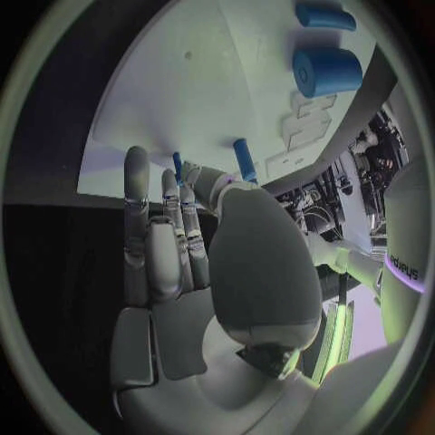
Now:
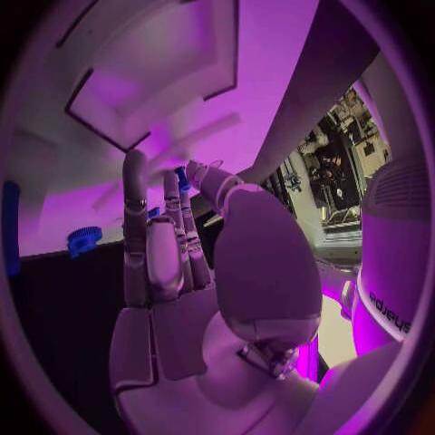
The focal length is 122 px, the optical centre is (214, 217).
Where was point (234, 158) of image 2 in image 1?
[306, 158]
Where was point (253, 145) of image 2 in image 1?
[317, 151]
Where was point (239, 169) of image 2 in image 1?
[306, 165]
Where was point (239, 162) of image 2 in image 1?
[308, 161]
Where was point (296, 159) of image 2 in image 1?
[347, 158]
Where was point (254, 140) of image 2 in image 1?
[319, 148]
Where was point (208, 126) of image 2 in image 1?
[304, 143]
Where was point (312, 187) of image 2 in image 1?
[362, 190]
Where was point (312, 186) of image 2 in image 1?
[362, 189]
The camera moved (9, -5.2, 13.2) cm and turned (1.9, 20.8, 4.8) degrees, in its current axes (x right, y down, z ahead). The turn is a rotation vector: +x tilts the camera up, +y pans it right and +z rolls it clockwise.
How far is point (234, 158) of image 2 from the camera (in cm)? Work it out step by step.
Match in image 1: (306, 158)
Lens distortion: too large to triangulate
Depth ≈ 18.1 cm
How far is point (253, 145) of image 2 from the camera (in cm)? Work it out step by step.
Match in image 1: (317, 151)
Lens distortion: too large to triangulate
Depth ≈ 16.8 cm
